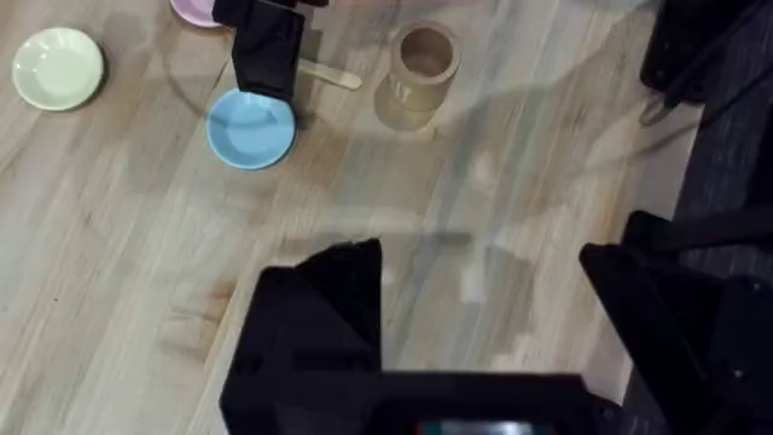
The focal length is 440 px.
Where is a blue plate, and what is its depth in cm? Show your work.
Position in the image: (250, 120)
Endpoints: (207, 121), (292, 141)
Size in the image = sqrt((292 - 207)^2 + (141 - 121)^2) = 87 px
Real size: about 8.0 cm
Depth = focal length * real size / size in the image = 440 * 8.0 / 87 = 40.5 cm
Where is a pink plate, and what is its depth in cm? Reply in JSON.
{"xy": [197, 17], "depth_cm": 41.1}
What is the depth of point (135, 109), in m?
0.41
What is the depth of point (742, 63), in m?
1.16
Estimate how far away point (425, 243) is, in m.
0.40
